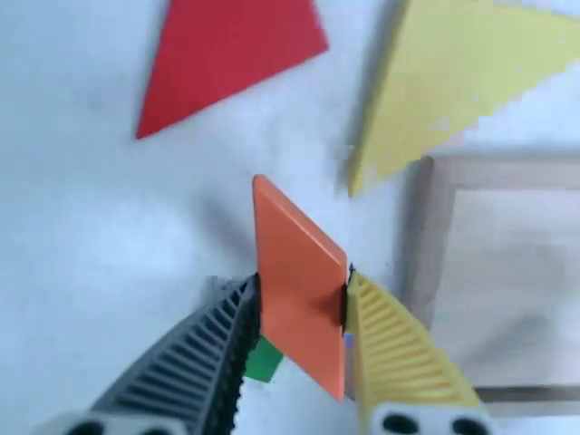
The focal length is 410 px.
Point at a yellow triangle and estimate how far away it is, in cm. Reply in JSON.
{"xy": [462, 56], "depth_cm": 12.2}
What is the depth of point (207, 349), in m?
0.093
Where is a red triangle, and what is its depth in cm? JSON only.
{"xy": [220, 45], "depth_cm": 12.1}
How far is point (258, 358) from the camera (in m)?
0.168
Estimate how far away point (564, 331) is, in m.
0.173
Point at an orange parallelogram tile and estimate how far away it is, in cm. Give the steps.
Location: (301, 263)
Edges: (261, 290), (343, 284)
Span in the image = √((343 − 261)² + (290 − 284)²) = 82 px
True span ≈ 2.4 cm
Distance from the camera = focal length × true span / span in the image = 410 × 2.4 / 82 = 12.0 cm
